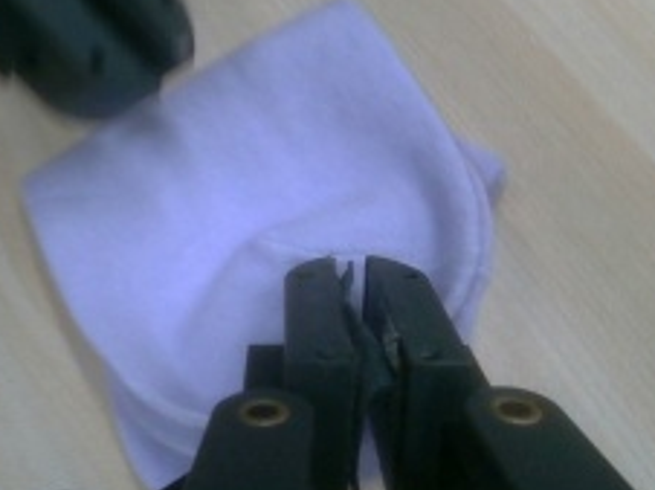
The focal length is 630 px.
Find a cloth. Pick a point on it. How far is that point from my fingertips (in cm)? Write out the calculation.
Where the fingertips would meet: at (341, 303), depth ≈ 11.2 cm
Cloth: at (294, 160), depth ≈ 11.5 cm
Forward = object depth - fingertip depth = 11.5 - 11.2 = 0.3 cm
Right of the fingertips ≈ -0.8 cm
Down from the fingertips ≈ -2.6 cm
Distance = sqrt(forward^2 + right^2 + down^2) = sqrt(0.3^2 + (-0.8)^2 + (-2.6)^2) = 2.7 cm
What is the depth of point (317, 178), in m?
0.11
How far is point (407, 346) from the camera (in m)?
0.07
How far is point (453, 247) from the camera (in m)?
0.10
